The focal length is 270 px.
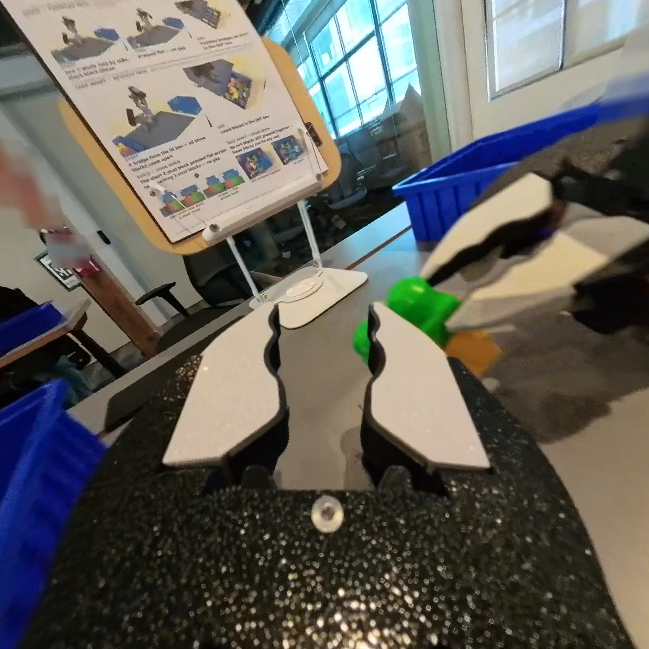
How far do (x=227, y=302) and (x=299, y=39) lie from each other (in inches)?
209.48

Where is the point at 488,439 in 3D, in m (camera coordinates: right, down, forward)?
(0.040, 0.028, 0.067)

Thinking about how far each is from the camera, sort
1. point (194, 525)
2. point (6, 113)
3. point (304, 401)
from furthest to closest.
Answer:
point (6, 113), point (304, 401), point (194, 525)

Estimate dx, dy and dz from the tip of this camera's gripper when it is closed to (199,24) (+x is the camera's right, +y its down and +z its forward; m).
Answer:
(-0.178, -0.418, 0.243)

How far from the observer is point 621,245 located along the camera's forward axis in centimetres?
12.1

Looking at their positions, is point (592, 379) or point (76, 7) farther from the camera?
point (76, 7)

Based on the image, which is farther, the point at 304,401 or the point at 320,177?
the point at 320,177

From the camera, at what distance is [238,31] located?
407 millimetres

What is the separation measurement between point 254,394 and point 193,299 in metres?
3.993

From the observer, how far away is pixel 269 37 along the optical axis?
4.384 meters

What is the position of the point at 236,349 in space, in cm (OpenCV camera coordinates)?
(-3.1, 0.9, 9.5)

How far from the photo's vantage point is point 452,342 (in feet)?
0.537

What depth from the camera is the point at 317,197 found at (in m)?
3.511

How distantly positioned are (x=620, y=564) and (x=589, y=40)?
4428mm

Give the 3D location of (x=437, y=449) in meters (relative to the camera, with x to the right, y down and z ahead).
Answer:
(0.027, 0.030, 0.064)

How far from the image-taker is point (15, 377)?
48.28 inches

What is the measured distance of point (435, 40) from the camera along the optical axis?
3157 millimetres

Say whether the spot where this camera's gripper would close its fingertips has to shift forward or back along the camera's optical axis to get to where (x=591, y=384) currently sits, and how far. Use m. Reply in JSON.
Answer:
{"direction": "forward", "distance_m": 0.042}

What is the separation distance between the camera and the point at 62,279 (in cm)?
216.3

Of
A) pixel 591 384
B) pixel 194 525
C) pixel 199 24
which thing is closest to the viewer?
pixel 194 525

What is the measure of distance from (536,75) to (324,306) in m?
4.347

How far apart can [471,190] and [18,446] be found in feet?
2.018

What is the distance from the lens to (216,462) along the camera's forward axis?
0.062 m

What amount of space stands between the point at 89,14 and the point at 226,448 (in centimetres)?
56.5

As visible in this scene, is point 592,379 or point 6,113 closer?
point 592,379

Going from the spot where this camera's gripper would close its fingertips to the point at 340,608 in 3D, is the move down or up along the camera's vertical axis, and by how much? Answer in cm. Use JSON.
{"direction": "down", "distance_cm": 5.0}

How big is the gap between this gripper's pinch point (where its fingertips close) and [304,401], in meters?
0.159
